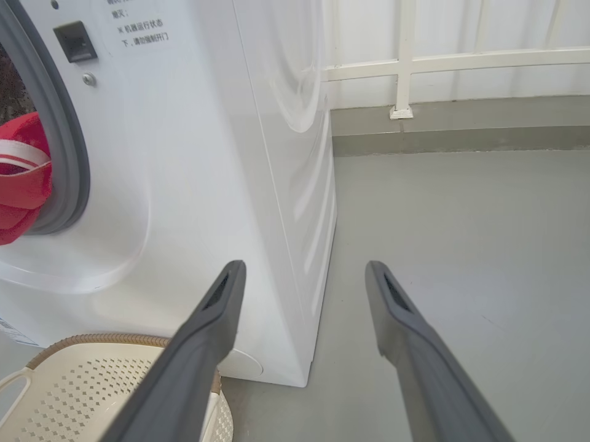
Q1. delta depth pixel x=577, y=95 vs pixel x=533, y=356?
A1. Approximately 573 mm

Q2. Is pixel x=294, y=182 more than 600 mm from where the picture was taken?
A2. No

Q3. Find the distance between pixel x=86, y=239 and pixel x=79, y=53.
A3. Approximately 192 mm

Q4. Calculate the distance from pixel x=577, y=95 to pixel x=465, y=253.
A4. Approximately 860 mm

